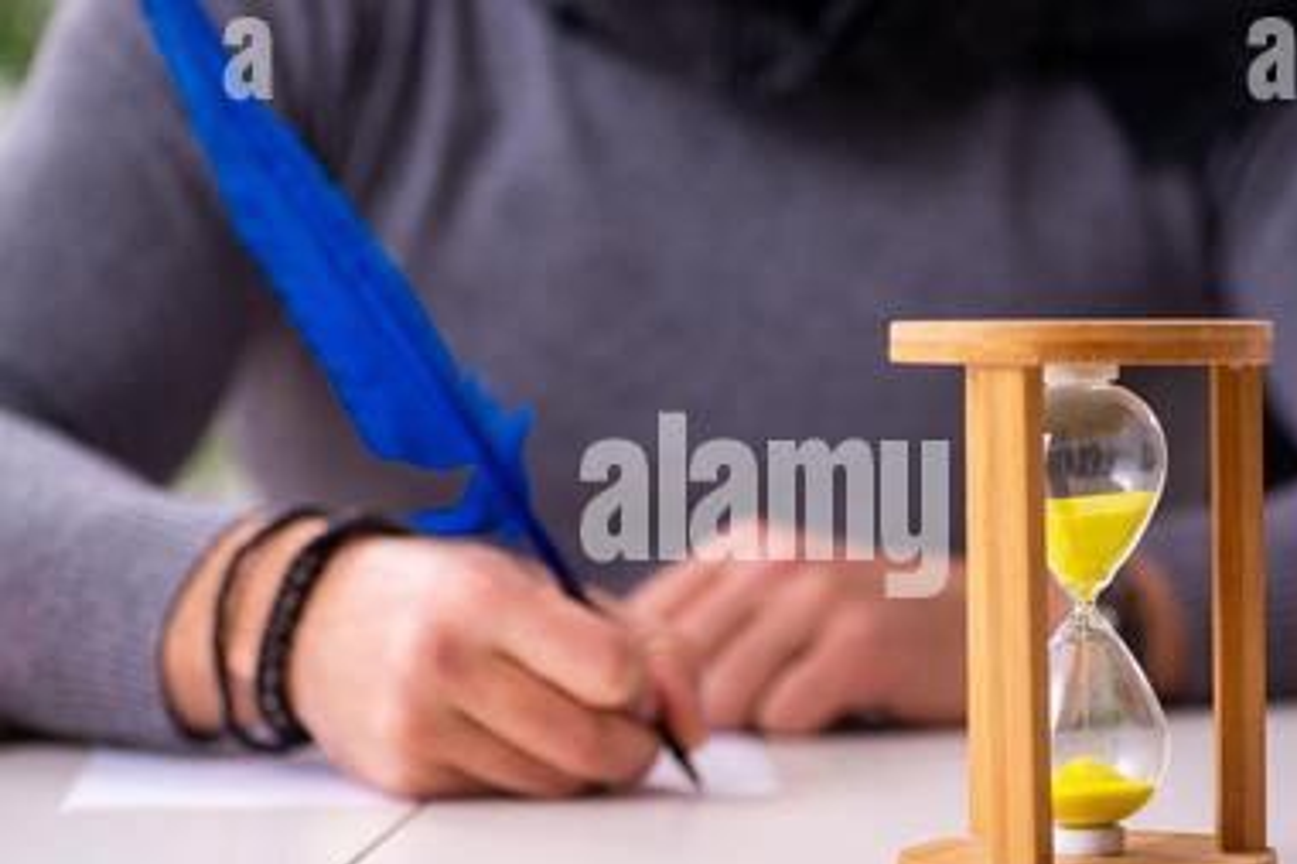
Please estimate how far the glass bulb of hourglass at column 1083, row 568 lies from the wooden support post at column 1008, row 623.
0.04 m.
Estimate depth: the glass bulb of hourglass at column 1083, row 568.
1.17 m.
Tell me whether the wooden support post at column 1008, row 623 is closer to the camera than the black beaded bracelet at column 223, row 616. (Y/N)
Y.
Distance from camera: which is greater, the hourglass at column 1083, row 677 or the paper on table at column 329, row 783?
The paper on table.
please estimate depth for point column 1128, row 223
1.91 m.
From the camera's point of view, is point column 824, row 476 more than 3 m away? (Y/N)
N.
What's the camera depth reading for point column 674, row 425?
1.87 m.
